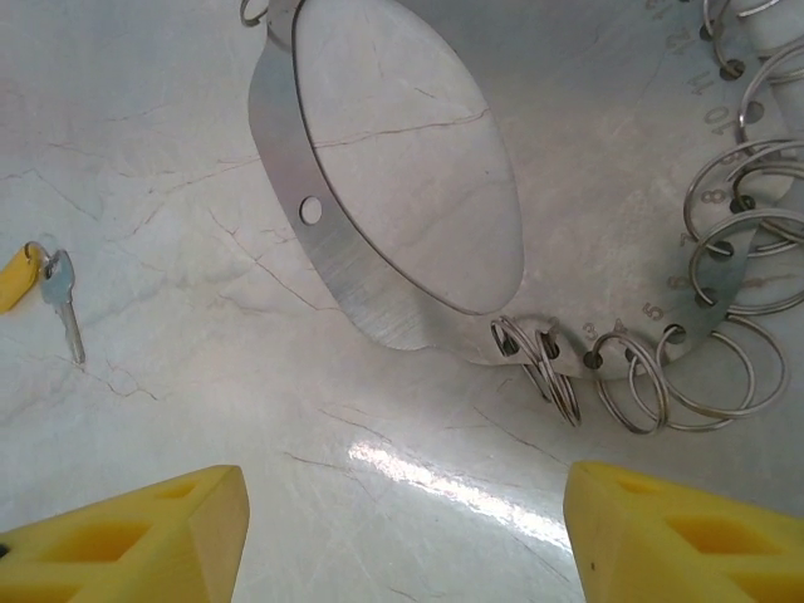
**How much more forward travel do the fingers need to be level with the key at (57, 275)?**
14.1 cm

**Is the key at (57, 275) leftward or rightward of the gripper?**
Left

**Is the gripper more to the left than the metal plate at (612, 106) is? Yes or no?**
Yes

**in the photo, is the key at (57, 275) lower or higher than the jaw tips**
Higher

